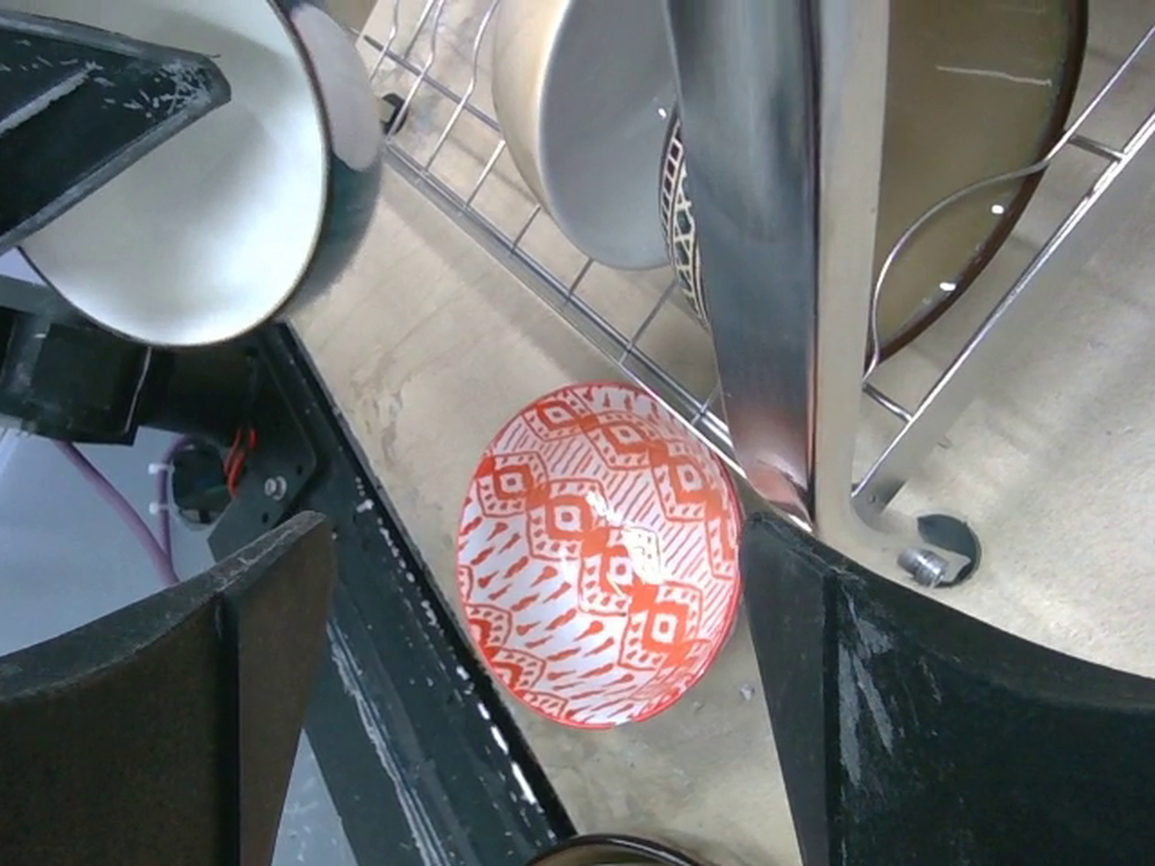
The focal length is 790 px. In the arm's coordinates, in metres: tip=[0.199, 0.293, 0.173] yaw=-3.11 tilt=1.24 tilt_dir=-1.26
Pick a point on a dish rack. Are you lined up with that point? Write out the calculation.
Dish rack: at (776, 359)
Where the gripper would land if it went straight down: (831, 574)
Offset right in the picture ~ 0.058 m, after correcting for the viewing angle (in raw pixels, the point is left of the landing spot)
Offset up in the picture ~ 0.013 m
Picture right, in the arm's axes = (cos(yaw), sin(yaw)) = (cos(-3.11), sin(-3.11)) = (-1.000, -0.032)
Picture up, in the arm's axes = (-sin(yaw), cos(yaw)) = (0.032, -1.000)
Move = offset right * picture right + offset up * picture up = 0.058 * (-1.000, -0.032) + 0.013 * (0.032, -1.000) = (-0.058, -0.015) m
Target = tip + move = (0.199, 0.293) + (-0.058, -0.015) = (0.141, 0.278) m
Distance to move = sqrt((-0.058)**2 + (-0.015)**2) = 0.060 m
Lined up (within 0.02 m)? 0.060 >= 0.02, so no
